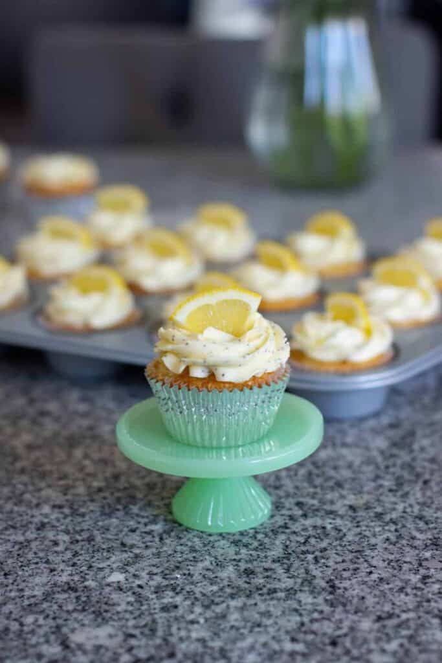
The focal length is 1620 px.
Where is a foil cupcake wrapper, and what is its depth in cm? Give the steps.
Location: (218, 413)
Edges: (161, 414), (277, 409)
Size in pixels = sqrt((277 - 161)^2 + (414 - 409)^2) = 116 px
True size: about 5.7 cm
Depth = focal length * true size / size in pixels = 1620 * 5.7 / 116 = 79.6 cm
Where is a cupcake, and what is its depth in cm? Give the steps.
Location: (219, 369)
Edges: (211, 446), (229, 288)
Size in pixels = sqrt((229 - 211)^2 + (446 - 288)^2) = 159 px
True size: about 7.7 cm
Depth = focal length * true size / size in pixels = 1620 * 7.7 / 159 = 78.5 cm
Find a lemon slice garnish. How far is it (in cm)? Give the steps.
Location: (217, 311)
Edges: (170, 316), (258, 305)
Size in pixels = sqrt((258 - 170)^2 + (316 - 305)^2) = 89 px
True size: about 4.4 cm
Depth = focal length * true size / size in pixels = 1620 * 4.4 / 89 = 80.1 cm
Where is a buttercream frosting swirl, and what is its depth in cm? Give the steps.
Location: (225, 350)
Edges: (158, 351), (288, 350)
Size in pixels = sqrt((288 - 158)^2 + (351 - 350)^2) = 130 px
True size: about 6.4 cm
Depth = focal length * true size / size in pixels = 1620 * 6.4 / 130 = 79.8 cm
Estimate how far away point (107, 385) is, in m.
1.006
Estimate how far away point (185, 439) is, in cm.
79.2
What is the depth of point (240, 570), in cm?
77.2
